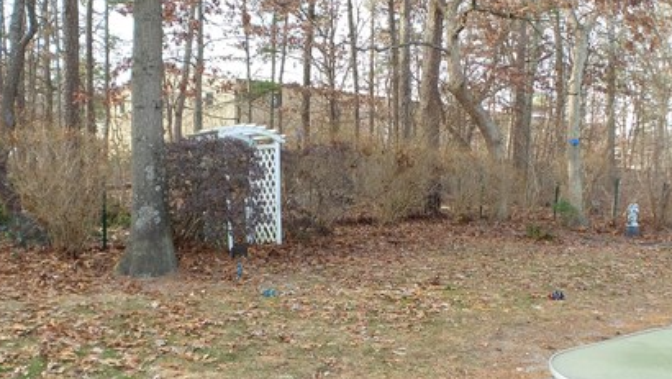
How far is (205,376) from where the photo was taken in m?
4.86

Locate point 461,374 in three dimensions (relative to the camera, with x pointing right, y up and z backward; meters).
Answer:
(0.97, -1.43, -5.17)

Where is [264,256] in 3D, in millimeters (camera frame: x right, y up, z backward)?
(-1067, -1011, -10155)

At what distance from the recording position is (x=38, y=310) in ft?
21.3

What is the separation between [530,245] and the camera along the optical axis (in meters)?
12.9

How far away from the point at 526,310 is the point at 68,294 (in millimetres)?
5035

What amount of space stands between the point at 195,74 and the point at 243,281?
49.9 ft

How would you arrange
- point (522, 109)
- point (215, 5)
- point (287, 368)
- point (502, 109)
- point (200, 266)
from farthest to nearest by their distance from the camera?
1. point (502, 109)
2. point (522, 109)
3. point (215, 5)
4. point (200, 266)
5. point (287, 368)

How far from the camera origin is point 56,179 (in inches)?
357

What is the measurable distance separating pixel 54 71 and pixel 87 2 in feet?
33.1

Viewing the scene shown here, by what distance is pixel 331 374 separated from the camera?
5.02 meters

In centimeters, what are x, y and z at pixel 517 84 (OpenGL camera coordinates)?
(514, 297, -1931)

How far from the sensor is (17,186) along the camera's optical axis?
9441 mm

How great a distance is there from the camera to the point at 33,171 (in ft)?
30.2

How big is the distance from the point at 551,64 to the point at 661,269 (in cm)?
1537

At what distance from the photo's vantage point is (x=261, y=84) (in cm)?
2566

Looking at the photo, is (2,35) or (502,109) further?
(502,109)

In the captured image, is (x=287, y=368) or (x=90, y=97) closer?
(x=287, y=368)

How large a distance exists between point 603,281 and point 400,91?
488 inches

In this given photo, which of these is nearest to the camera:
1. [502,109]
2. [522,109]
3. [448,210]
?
[448,210]

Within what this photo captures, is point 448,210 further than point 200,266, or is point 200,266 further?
point 448,210

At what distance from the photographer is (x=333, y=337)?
604cm

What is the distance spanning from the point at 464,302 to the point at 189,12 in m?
14.3
